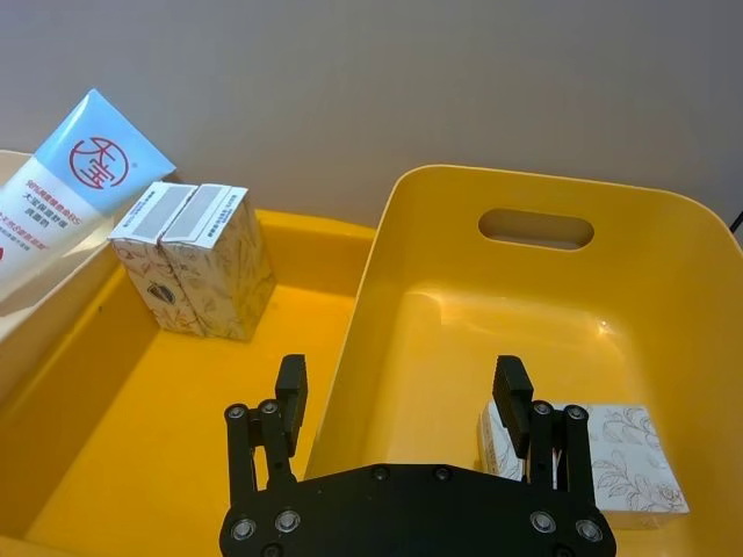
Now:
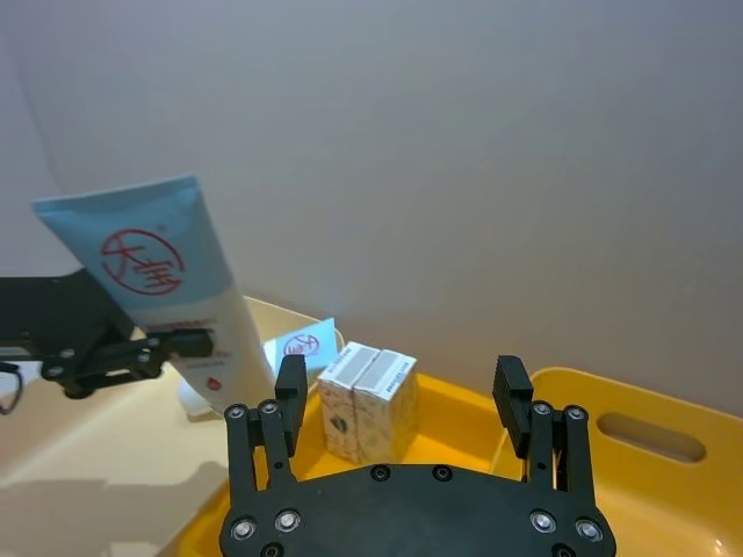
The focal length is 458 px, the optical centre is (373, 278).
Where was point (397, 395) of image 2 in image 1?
[225, 239]
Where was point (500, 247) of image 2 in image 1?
out of view
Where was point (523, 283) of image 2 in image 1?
[368, 51]
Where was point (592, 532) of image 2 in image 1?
on the gripper
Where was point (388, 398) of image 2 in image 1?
[210, 245]
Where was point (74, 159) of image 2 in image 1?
out of view
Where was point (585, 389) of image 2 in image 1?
[465, 187]
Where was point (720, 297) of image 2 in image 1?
[621, 21]
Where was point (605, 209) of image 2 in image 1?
out of view
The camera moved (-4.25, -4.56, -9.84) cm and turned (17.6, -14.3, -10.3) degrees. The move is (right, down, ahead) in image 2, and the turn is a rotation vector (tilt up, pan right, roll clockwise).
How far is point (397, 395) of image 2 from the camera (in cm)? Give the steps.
Match in image 1: (225, 239)
Lens distortion: small
Corrected for the turn = (225, 239) rotated by (-17.6, 14.3, 10.3) degrees = (340, 365)
Disparity in x = 340 - 397 = -57 px
Pixels from centre = 340 - 373 = -33 px
Depth = (focal length × move right - pixels from centre × move ahead) / disparity = (458 × (-4.25) - (-33) × (-9.84)) / (-57) = (-1946.5 - 324.72) / (-57) = -2271.22 / (-57) = 39.8 cm
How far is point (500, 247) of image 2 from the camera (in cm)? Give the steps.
Match in image 1: out of view, so can't triangulate
Estimated depth ≈ 38.2 cm
